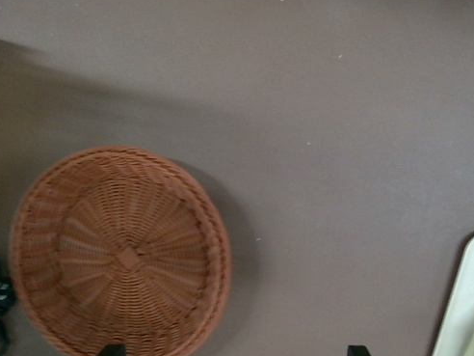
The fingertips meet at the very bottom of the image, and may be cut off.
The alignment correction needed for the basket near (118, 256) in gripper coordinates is 18.8 centimetres left and 3.9 centimetres down.
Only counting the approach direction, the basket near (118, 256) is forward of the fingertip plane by 34.4 centimetres.
